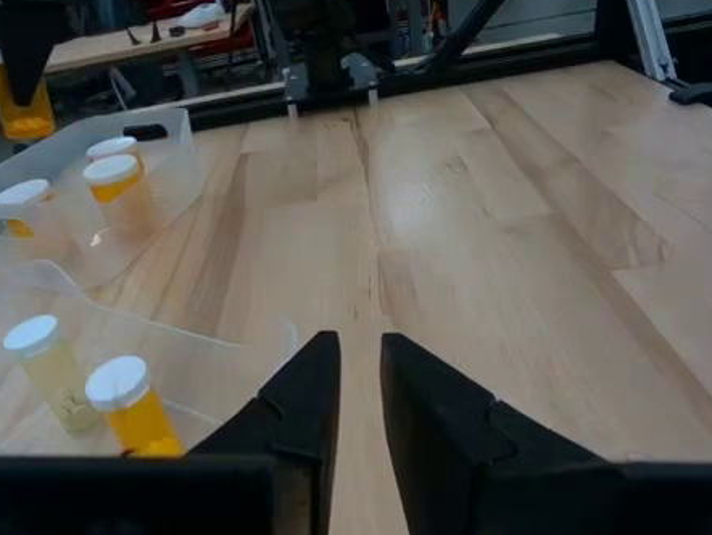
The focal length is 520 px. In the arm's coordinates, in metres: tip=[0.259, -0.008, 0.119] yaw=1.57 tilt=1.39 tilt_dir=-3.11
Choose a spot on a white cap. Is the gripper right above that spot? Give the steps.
White cap: pixel (118, 381)
Going straight down, the gripper lands: below the image
Offset right in the image ≈ -0.108 m
Offset up in the image ≈ 0.081 m
Image right, in the arm's axes = (cos(yaw), sin(yaw)) = (cos(1.57), sin(1.57)) = (0.001, 1.000)
Image up, in the arm's axes = (-sin(yaw), cos(yaw)) = (-1.000, 0.001)
Move = offset right × image right + offset up × image up = -0.108 × (0.001, 1.000) + 0.081 × (-1.000, 0.001) = (-0.081, -0.108) m
New position = tip + move = (0.259, -0.008) + (-0.081, -0.108) = (0.178, -0.116) m
Length of the move = √((-0.081)² + (-0.108)²) = 0.135 m
Lined up (within 0.02 m)? 0.135 ≥ 0.02, so no
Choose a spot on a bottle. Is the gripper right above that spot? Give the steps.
Bottle: pixel (36, 344)
Going straight down, the gripper lands: below the image
Offset right in the image ≈ -0.164 m
Offset up in the image ≈ 0.118 m
Image right, in the arm's axes = (cos(yaw), sin(yaw)) = (cos(1.57), sin(1.57)) = (0.001, 1.000)
Image up, in the arm's axes = (-sin(yaw), cos(yaw)) = (-1.000, 0.001)
Move = offset right × image right + offset up × image up = -0.164 × (0.001, 1.000) + 0.118 × (-1.000, 0.001) = (-0.118, -0.164) m
New position = tip + move = (0.259, -0.008) + (-0.118, -0.164) = (0.141, -0.172) m
Length of the move = √((-0.118)² + (-0.164)²) = 0.202 m
Lined up (within 0.02 m)? 0.202 ≥ 0.02, so no
